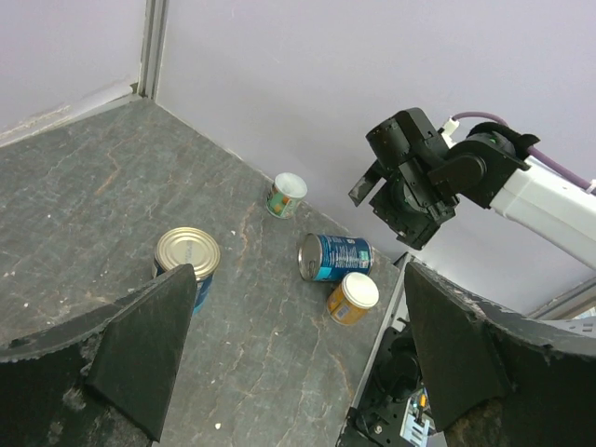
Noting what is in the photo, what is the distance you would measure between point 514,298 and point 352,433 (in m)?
0.491

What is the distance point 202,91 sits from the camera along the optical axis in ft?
2.698

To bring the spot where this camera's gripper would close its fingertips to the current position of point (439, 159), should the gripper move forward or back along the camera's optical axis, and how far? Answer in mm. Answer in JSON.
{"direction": "forward", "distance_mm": 242}

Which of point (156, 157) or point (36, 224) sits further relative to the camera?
point (156, 157)

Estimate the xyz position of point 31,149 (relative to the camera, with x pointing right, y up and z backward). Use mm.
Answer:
(-467, 126, -616)

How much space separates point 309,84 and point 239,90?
0.166 m

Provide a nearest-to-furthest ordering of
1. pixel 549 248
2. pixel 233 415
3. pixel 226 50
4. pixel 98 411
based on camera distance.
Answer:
pixel 98 411 < pixel 233 415 < pixel 549 248 < pixel 226 50

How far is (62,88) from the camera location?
663mm

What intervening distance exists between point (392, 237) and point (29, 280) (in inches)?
26.46

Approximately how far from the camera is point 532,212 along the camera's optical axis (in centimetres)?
34.5

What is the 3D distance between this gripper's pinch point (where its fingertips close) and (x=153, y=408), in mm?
70

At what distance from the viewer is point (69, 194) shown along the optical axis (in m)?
0.589

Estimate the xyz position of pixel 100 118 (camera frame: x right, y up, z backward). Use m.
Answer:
(-0.413, 0.211, -0.731)

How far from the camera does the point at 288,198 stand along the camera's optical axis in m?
0.705

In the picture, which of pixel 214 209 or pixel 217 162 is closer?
pixel 214 209

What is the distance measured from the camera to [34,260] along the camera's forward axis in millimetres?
498

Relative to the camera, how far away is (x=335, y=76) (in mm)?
685

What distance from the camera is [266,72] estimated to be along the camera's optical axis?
2.413 feet

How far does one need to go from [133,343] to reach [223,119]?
80.7 cm

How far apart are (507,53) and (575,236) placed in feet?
1.187

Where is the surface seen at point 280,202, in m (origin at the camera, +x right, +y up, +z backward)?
(-0.045, 0.040, -0.715)

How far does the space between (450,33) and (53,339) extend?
0.662 m

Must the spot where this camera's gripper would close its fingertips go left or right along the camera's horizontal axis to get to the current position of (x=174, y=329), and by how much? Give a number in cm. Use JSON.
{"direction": "left", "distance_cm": 4.2}

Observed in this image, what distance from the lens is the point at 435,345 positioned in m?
0.112

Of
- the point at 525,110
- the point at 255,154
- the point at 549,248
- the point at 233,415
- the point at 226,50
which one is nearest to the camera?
the point at 233,415

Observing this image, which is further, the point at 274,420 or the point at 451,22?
the point at 451,22

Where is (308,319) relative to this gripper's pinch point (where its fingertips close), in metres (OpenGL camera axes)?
(0.011, -0.144, -0.463)
